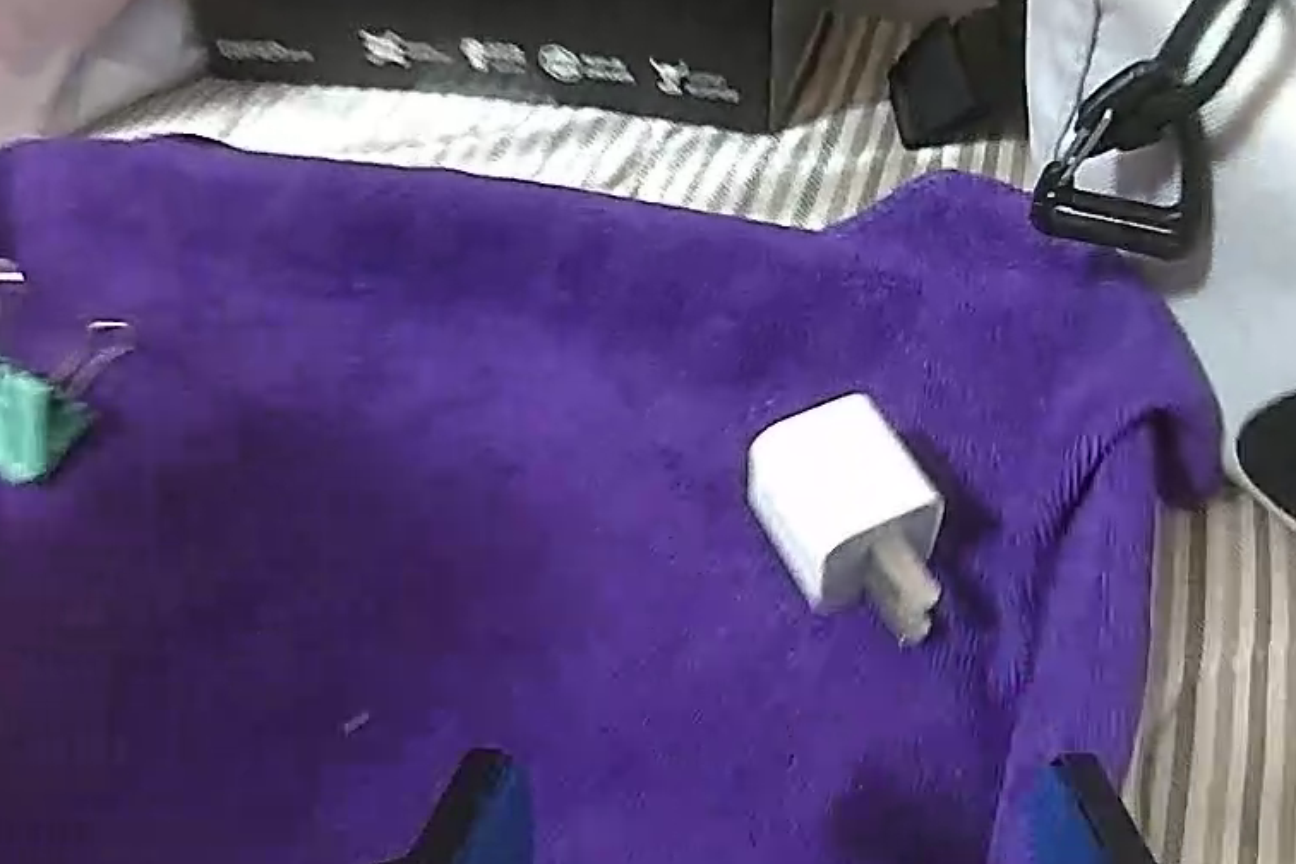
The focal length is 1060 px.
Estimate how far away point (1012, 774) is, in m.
0.173
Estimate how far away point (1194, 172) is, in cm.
17.1
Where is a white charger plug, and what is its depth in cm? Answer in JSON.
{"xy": [849, 510], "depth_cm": 18.8}
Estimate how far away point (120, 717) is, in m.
0.187
